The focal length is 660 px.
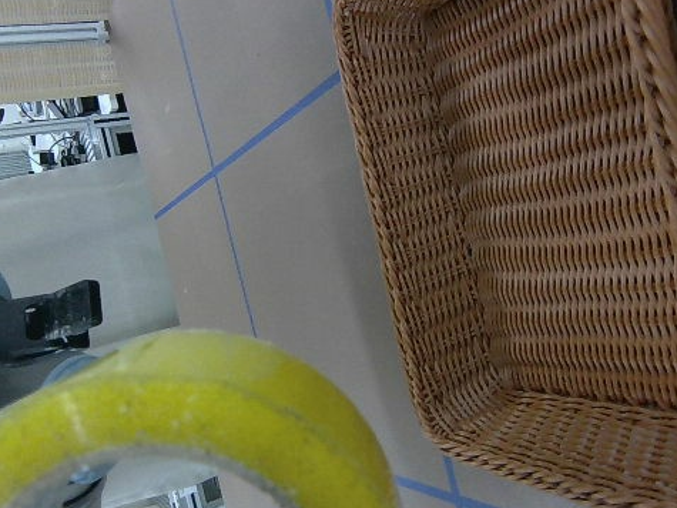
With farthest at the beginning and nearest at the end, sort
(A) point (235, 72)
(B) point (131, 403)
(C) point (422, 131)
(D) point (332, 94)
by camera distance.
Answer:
(A) point (235, 72), (D) point (332, 94), (C) point (422, 131), (B) point (131, 403)

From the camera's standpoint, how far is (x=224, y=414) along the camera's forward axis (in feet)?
0.41

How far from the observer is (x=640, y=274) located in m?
0.38

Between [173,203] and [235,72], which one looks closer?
[235,72]

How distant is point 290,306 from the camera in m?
0.89

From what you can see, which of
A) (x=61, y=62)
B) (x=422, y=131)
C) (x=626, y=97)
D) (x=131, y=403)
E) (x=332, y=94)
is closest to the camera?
(x=131, y=403)

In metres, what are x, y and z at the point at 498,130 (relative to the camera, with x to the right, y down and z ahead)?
(0.109, -0.085, 0.452)

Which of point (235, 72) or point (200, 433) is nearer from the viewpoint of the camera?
point (200, 433)

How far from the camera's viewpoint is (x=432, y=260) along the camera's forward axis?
1.614 ft

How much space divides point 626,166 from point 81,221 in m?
1.61

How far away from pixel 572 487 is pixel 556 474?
0.045 feet

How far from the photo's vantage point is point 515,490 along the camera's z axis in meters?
0.55

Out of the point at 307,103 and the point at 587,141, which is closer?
the point at 587,141

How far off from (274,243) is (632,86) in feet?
1.92

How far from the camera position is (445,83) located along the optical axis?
48.2 centimetres

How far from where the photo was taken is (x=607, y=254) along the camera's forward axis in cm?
39.6

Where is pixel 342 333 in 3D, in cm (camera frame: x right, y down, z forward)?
(0.5, 9.2, 76.6)

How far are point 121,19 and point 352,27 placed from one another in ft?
3.40

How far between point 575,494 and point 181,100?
35.92 inches

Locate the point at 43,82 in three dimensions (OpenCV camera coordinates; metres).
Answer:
(-0.768, -0.447, 1.674)

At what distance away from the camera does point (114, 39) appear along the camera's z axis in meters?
1.43

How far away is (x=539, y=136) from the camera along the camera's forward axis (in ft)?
1.39

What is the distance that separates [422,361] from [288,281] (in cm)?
40.9
